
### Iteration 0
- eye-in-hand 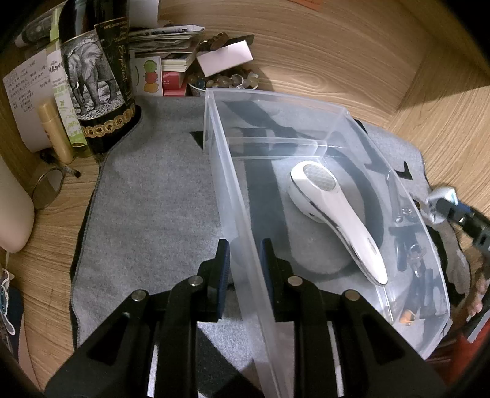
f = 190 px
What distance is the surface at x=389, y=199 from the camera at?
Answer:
155 millimeters.
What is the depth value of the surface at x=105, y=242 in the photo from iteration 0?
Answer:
127 millimeters.

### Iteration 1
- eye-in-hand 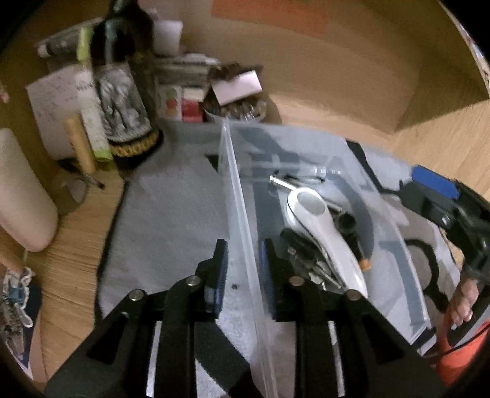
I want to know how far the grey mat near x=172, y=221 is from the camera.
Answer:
191 millimeters.
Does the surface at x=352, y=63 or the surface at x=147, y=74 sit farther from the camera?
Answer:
The surface at x=352, y=63.
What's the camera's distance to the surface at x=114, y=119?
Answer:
145 millimeters.
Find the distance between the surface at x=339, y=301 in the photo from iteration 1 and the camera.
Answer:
67 millimeters.
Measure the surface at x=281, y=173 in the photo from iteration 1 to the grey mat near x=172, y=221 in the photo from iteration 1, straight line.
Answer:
153 millimeters.
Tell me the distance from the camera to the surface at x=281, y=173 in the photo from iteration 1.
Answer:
250 millimeters.
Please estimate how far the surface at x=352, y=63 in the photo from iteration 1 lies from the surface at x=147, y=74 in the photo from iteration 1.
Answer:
386 millimeters.
